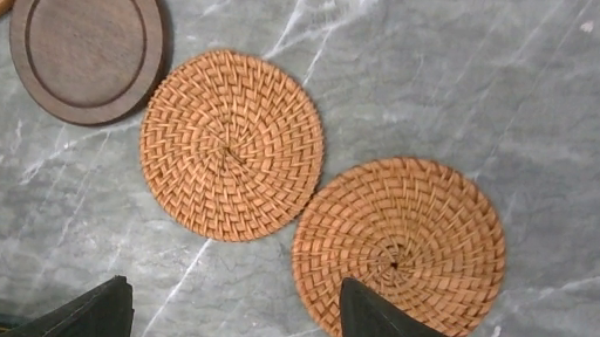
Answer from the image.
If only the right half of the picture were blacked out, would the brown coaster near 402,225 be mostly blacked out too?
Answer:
yes
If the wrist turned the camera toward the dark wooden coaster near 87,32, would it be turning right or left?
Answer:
left
